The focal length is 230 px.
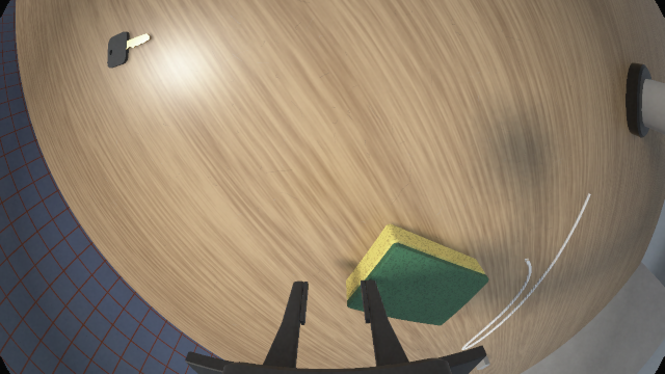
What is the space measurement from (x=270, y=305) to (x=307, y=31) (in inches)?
8.04

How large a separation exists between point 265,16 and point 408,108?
9.1cm

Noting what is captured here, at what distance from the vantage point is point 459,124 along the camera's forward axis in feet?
0.38

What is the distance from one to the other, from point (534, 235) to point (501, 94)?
136 mm

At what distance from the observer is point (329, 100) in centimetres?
11.3

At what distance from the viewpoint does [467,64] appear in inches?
4.01

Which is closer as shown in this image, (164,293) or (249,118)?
(249,118)

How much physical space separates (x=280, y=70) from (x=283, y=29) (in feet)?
0.07

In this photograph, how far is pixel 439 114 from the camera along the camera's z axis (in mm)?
115

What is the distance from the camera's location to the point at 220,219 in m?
0.14

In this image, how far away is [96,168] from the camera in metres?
0.13

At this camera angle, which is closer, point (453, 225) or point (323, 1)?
point (323, 1)

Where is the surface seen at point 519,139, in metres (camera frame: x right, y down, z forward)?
(0.125, -0.032, 0.118)

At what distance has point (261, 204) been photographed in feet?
0.45

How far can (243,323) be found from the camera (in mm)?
196

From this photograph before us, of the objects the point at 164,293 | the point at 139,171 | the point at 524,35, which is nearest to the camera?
the point at 524,35

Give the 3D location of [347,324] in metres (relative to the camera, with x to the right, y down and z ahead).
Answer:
(0.014, 0.128, 0.190)
